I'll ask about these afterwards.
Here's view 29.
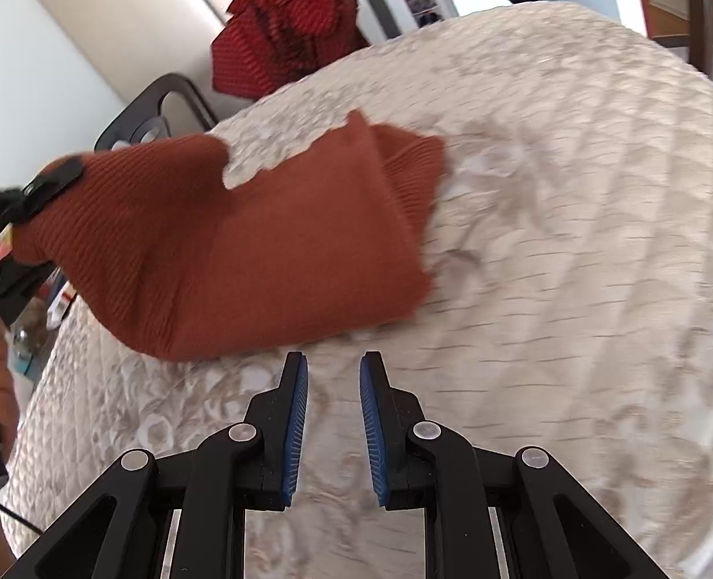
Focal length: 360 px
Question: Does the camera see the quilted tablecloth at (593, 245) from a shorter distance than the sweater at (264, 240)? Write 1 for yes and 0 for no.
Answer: 1

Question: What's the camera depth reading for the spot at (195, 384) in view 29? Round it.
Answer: Roughly 0.20 meters from the viewpoint.

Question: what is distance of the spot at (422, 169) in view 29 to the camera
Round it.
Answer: The camera is 0.19 meters from the spot at (422, 169) in view 29.

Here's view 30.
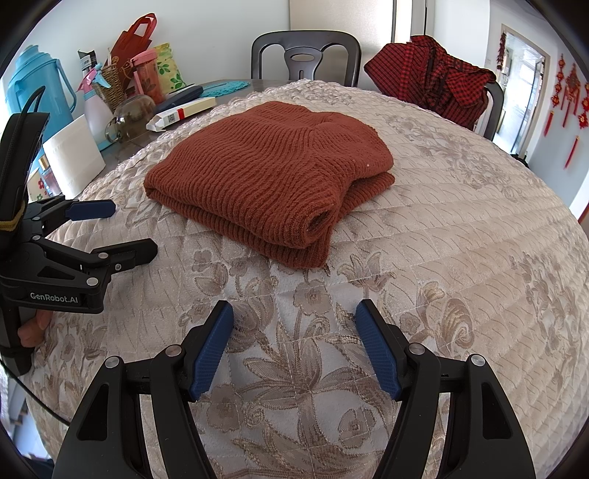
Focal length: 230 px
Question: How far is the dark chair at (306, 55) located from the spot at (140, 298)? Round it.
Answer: Roughly 0.82 meters.

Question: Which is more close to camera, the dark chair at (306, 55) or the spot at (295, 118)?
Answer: The spot at (295, 118) is nearer.

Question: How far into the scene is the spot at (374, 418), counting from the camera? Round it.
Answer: That's 0.08 meters.

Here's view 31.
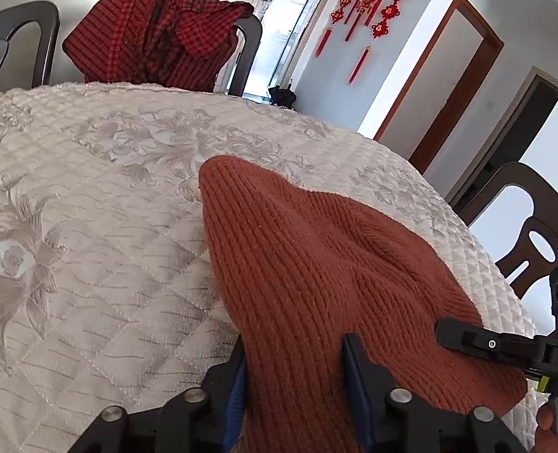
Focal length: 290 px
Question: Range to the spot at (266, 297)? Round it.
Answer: Roughly 0.11 meters.

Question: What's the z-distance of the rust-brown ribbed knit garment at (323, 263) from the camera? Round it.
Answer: It's about 0.13 meters away.

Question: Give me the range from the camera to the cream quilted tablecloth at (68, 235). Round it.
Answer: 0.14 meters, roughly.

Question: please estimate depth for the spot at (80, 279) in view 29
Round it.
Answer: Around 0.15 meters.

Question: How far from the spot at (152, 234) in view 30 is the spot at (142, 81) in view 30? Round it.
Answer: Estimated: 0.59 meters.

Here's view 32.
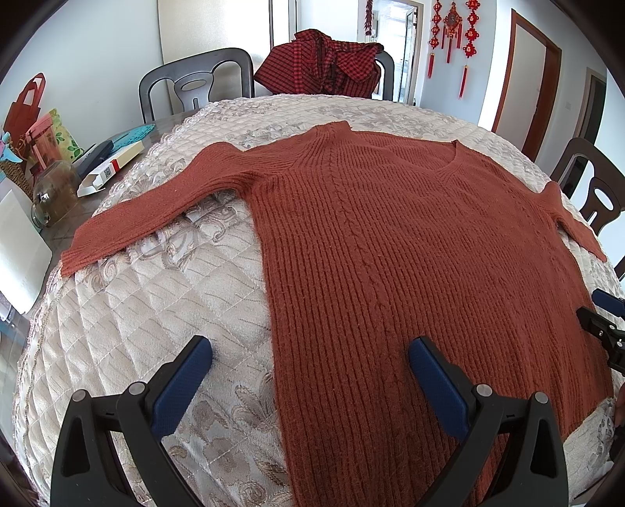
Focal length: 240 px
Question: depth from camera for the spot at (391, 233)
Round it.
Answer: Maybe 0.15 meters.

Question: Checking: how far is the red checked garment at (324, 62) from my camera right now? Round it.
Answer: Approximately 0.57 meters.

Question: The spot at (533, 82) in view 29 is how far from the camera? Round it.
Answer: Approximately 0.21 meters.

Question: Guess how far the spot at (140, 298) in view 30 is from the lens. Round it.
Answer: 0.12 meters, roughly.

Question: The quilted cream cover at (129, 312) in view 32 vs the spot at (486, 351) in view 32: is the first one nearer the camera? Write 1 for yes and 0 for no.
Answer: 0

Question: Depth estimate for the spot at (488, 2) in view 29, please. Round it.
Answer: 2.62 meters.

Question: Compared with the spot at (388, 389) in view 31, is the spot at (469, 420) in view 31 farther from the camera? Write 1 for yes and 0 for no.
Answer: 0

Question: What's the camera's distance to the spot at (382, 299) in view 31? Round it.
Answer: I'd estimate 0.14 meters.

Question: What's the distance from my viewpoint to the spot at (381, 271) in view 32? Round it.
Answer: Roughly 0.13 meters from the viewpoint.

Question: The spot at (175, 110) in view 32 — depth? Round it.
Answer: About 0.87 meters.

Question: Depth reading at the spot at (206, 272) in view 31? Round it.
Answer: 0.16 meters or so.

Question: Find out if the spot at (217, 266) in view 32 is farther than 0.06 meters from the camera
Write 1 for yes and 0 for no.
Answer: 1

